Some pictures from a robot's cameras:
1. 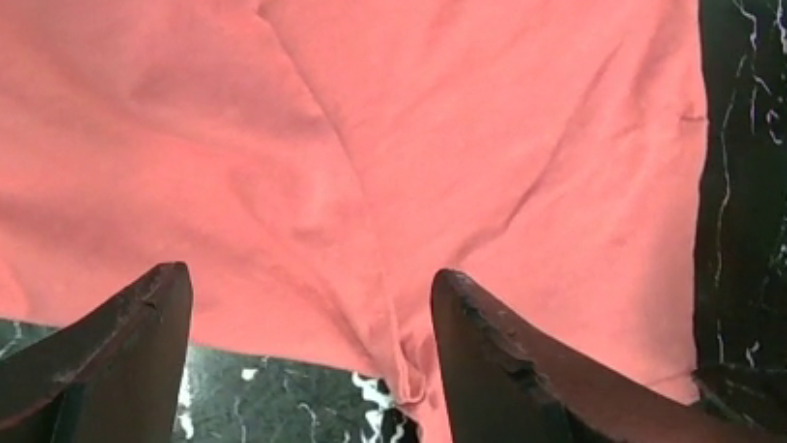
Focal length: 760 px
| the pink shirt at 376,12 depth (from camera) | 30.5 centimeters |
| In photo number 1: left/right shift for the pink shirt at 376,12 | 2.3 centimeters right |
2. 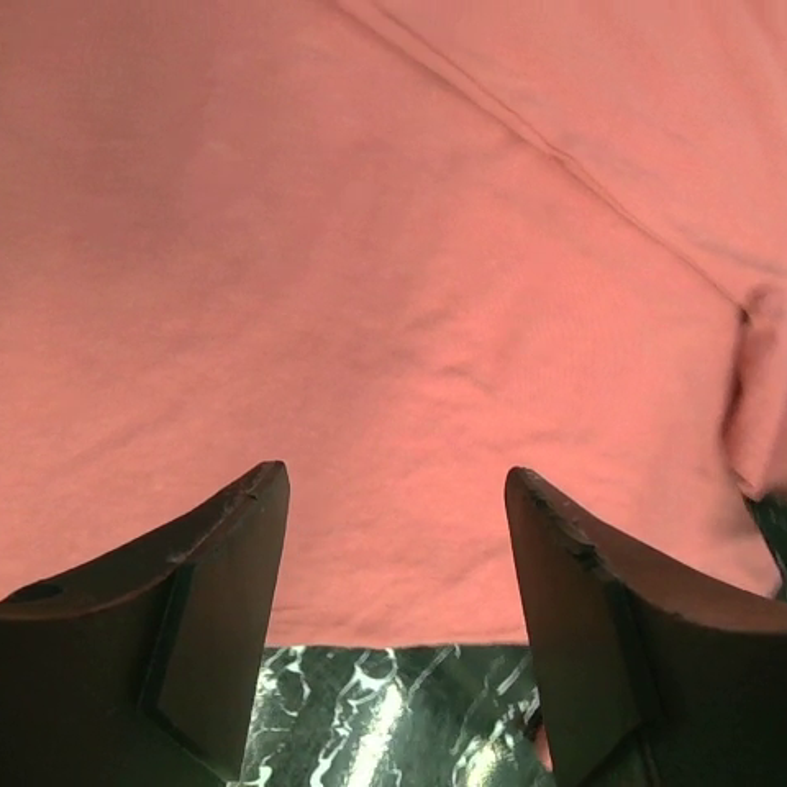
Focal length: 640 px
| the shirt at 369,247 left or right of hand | left |
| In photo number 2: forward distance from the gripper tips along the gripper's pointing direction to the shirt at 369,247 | 10.9 centimeters |
